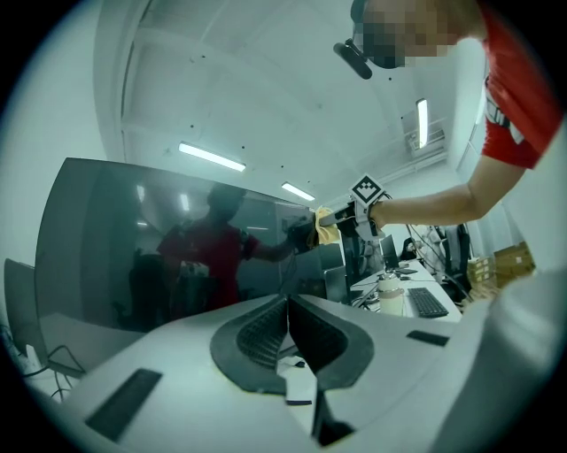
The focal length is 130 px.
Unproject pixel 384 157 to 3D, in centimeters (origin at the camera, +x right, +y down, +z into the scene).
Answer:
(278.1, -191.7, 295.2)

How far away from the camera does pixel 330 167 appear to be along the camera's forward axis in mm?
3389

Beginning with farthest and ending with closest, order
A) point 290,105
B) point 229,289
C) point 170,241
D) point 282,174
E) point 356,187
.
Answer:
point 282,174 → point 290,105 → point 356,187 → point 229,289 → point 170,241

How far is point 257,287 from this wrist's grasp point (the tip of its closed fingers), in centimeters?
18.1

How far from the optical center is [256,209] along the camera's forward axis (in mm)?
292

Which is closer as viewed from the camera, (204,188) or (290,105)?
(204,188)

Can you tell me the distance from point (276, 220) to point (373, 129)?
11.369ft

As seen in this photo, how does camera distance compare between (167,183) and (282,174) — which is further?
(282,174)

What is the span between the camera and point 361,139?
98.43 inches

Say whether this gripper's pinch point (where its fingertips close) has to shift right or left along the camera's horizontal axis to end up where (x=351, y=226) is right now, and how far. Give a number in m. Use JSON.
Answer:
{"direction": "right", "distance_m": 0.185}

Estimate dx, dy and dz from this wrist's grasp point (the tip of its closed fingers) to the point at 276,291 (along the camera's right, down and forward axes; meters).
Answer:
(-0.026, 0.097, 0.175)

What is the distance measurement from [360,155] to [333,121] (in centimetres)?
130.5

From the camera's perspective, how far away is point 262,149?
2.666m

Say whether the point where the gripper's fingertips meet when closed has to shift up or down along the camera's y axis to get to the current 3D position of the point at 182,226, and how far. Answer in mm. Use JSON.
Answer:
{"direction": "up", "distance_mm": 53}

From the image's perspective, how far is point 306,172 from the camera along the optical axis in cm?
350.9

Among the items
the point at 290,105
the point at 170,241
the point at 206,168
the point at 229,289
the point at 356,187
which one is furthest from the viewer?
the point at 206,168

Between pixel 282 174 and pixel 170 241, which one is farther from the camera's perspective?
pixel 282 174

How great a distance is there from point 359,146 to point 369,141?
290mm

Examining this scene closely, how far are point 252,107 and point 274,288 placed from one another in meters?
2.687

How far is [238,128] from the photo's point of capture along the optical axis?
2.129m

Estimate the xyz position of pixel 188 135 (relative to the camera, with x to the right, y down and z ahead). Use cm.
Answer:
(-187.7, -175.9, 196.8)

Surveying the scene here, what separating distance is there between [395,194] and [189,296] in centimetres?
434.3

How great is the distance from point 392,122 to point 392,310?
3648mm

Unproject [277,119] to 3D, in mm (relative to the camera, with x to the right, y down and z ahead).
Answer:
(-128, -1954, 2074)

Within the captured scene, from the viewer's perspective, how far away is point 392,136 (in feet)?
7.687

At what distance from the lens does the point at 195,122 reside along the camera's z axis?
178.6cm

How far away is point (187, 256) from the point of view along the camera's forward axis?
193 millimetres
